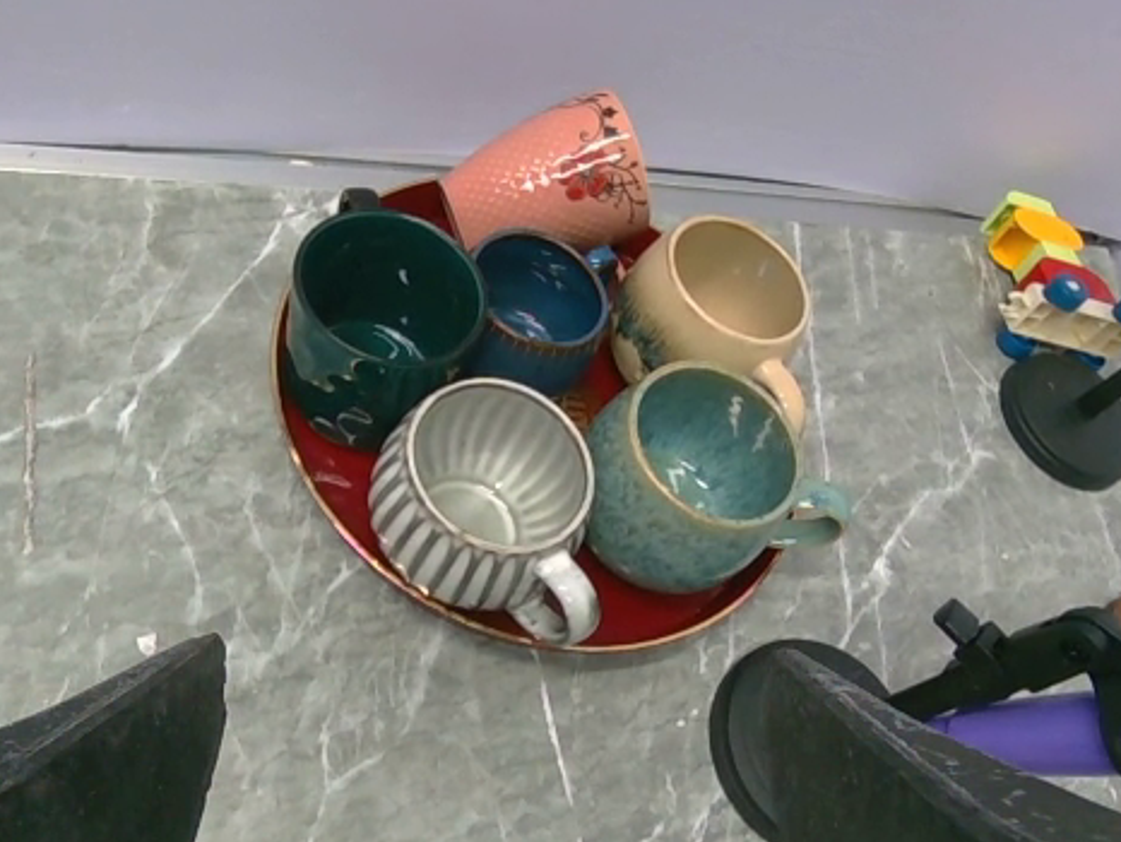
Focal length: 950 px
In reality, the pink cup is 71 mm wide.
